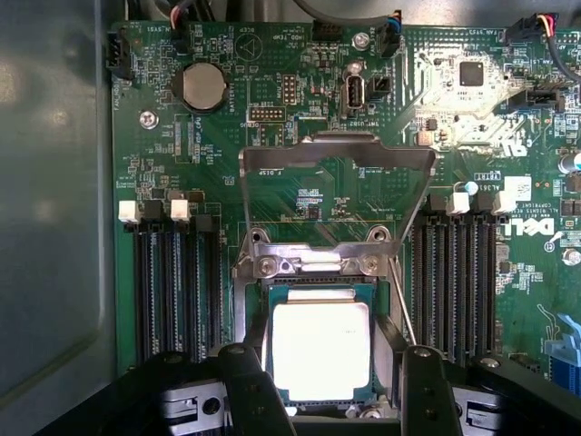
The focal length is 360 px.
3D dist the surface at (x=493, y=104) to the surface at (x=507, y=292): 88 millimeters
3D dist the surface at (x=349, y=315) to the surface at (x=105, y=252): 107 millimeters
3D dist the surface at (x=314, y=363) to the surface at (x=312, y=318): 19 millimeters
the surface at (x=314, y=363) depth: 149 millimeters
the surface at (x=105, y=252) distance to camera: 151 millimeters
